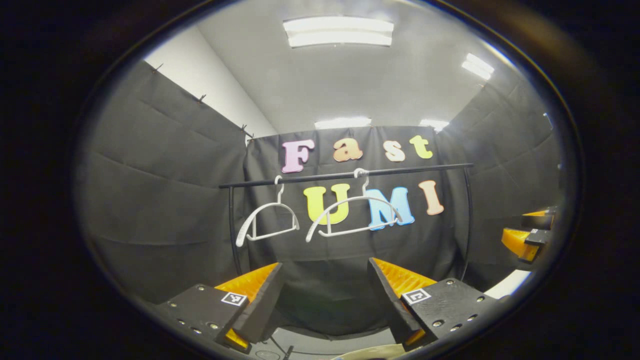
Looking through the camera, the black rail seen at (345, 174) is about 51.8 centimeters away.
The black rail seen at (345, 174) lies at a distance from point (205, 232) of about 97.9 centimeters.
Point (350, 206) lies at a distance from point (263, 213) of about 66.2 centimeters.
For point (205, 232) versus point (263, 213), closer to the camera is point (205, 232).
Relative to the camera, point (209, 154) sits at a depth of 99.2 centimeters.
